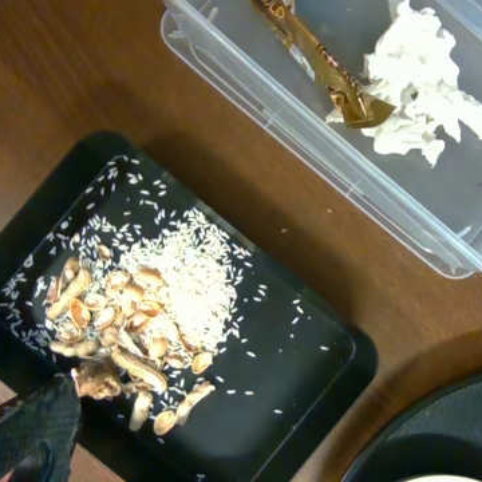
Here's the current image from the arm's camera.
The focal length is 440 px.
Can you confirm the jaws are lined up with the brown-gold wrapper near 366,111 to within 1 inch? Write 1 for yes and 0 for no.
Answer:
0
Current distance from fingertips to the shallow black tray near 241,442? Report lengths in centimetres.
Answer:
28.0 centimetres.
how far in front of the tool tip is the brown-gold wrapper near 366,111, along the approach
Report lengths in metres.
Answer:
0.251 metres.
